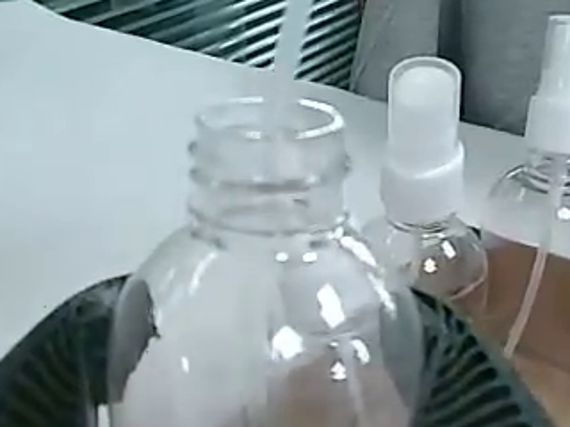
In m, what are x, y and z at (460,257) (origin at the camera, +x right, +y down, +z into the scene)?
(0.048, 0.012, 0.219)

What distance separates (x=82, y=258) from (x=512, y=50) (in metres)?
0.28

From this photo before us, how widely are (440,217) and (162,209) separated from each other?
0.25m

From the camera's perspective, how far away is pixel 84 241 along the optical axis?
0.41m

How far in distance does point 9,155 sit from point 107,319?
0.41 meters

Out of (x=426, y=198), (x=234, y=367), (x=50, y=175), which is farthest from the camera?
(x=50, y=175)

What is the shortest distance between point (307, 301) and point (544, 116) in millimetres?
160

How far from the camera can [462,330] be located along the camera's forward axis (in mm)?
111

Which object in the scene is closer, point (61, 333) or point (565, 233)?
point (61, 333)

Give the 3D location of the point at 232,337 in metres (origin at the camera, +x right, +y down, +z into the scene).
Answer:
(-0.007, 0.016, 0.106)

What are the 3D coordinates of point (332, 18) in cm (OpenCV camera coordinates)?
(6.5, -26.7, 109.4)

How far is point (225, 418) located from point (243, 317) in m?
0.01

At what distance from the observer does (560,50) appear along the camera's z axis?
0.23 metres

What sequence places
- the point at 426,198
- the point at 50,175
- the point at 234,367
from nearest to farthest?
1. the point at 234,367
2. the point at 426,198
3. the point at 50,175

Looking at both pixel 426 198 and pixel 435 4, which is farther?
pixel 435 4

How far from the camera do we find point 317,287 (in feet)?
0.35

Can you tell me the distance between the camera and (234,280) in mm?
106

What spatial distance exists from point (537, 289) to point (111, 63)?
453 millimetres

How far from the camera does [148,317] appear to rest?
4.32 inches

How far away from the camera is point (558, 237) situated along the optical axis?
0.804ft

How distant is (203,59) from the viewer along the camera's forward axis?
2.072ft

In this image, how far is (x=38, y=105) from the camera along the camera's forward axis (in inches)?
22.01

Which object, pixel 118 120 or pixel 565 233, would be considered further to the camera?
pixel 118 120
